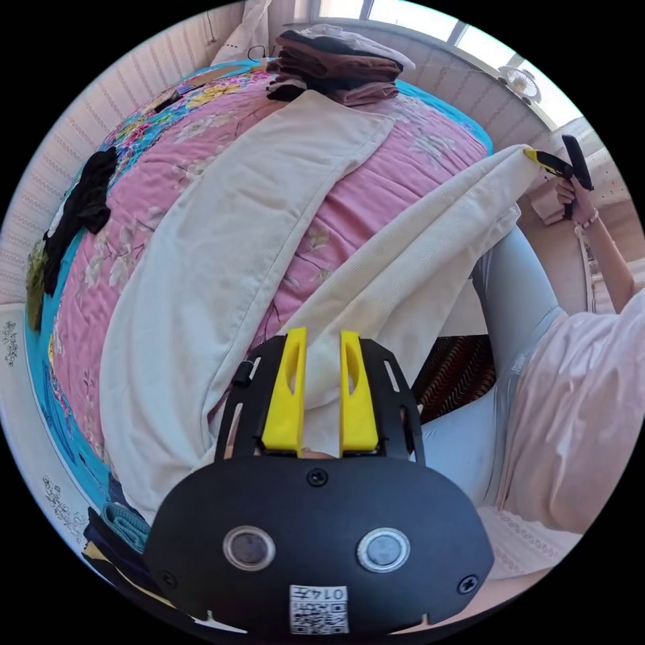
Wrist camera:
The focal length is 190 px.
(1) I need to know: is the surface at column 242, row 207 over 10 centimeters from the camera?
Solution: yes
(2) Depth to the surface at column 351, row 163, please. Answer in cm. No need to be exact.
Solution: 22 centimeters
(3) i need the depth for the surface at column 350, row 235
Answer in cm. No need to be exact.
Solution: 24 centimeters
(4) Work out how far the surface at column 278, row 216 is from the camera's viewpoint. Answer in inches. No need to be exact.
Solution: 9 inches
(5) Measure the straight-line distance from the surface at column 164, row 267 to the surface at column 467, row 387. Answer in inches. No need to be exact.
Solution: 25 inches
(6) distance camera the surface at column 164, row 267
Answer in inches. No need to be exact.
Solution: 8 inches
